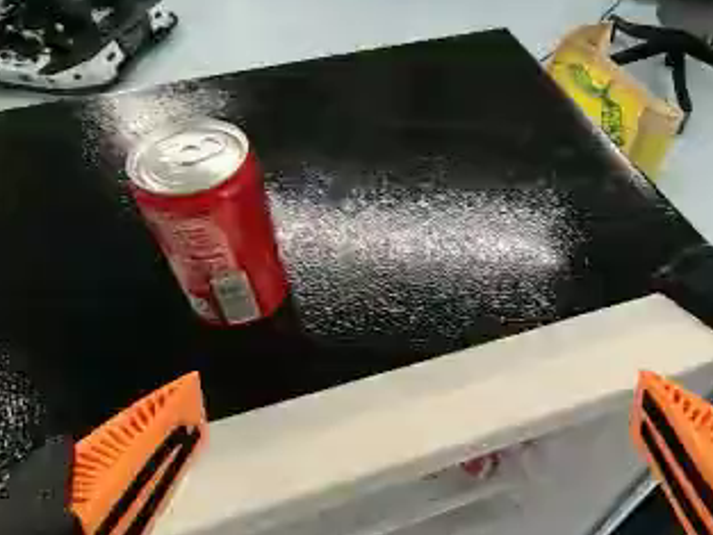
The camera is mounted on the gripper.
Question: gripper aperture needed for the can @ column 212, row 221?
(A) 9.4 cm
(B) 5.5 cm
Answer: B

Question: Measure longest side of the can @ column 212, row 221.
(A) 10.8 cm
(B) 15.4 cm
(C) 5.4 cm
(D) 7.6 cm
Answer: A

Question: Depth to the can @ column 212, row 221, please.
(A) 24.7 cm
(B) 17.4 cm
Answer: A

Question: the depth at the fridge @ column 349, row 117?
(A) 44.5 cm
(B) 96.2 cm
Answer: A

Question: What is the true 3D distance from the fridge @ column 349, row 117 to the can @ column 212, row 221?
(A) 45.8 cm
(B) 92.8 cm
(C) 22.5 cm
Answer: C

